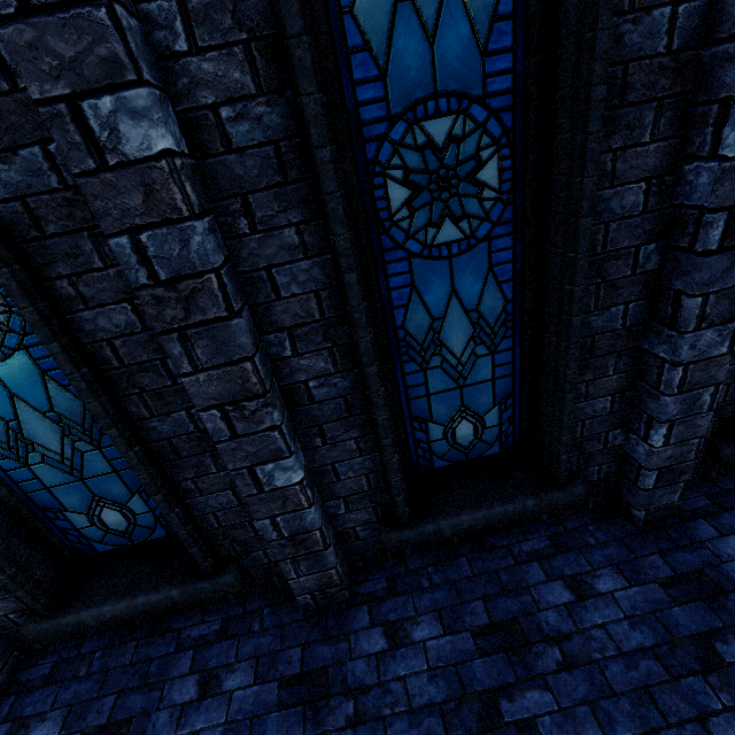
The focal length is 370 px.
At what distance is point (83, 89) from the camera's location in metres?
1.38

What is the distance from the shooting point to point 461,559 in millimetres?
3305

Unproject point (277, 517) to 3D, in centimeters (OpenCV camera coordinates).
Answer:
(-64, 106, 259)

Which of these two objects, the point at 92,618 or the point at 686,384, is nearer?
the point at 686,384

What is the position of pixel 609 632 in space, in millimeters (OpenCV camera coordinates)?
(1741, 1906, 2646)

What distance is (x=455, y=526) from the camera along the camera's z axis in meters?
3.05

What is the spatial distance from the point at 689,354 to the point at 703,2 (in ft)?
6.04

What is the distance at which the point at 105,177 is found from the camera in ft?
5.00

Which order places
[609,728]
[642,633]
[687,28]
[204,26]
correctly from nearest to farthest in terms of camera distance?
[204,26] → [687,28] → [609,728] → [642,633]

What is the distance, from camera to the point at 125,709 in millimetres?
2818

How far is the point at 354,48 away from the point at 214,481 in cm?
280

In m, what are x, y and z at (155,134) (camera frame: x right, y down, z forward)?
(-0.85, -0.94, 1.48)

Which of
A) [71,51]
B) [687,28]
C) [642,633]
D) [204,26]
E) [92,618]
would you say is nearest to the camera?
[71,51]

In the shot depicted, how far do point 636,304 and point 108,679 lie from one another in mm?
4983

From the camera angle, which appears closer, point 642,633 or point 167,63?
point 167,63

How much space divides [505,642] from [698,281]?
9.02 ft

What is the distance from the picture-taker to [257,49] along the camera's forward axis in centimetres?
161

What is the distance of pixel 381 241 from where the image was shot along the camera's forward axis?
2293 mm

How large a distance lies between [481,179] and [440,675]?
11.0ft

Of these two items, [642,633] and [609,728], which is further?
[642,633]

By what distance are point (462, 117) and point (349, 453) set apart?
225 cm

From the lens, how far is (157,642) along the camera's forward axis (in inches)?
126

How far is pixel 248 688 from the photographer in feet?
9.12
